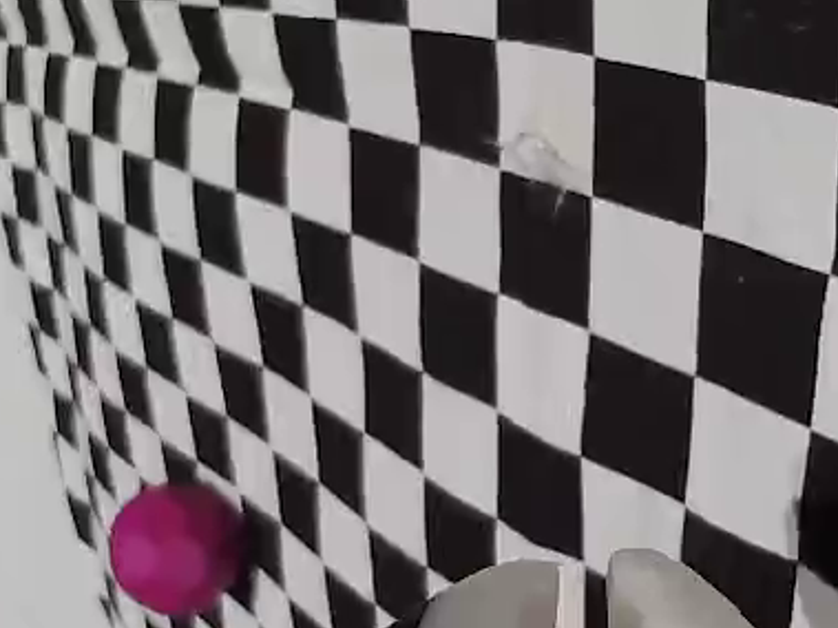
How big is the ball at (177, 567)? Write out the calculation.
Physical size ≈ 3.3 cm
Edges: (177, 485), (177, 618)
Size in the image = 618 − 485 = 133 px
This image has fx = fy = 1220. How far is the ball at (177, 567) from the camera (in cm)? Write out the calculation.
Distance from the camera = focal length × physical size ÷ size in the image = 1220 × 3.3 ÷ 133 = 30.3 cm
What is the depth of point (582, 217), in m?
0.167
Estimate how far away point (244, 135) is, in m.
0.235
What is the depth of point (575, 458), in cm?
18.3
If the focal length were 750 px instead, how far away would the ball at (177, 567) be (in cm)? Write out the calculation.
Distance from the camera = focal length × physical size ÷ size in the image = 750 × 3.3 ÷ 133 = 18.6 cm
